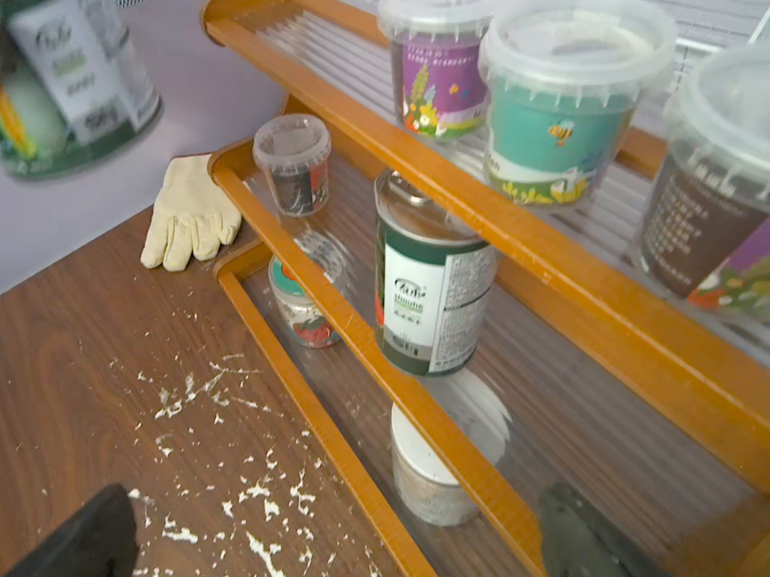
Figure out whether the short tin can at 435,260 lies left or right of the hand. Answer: right
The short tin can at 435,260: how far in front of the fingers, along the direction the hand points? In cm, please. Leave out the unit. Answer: 13.6
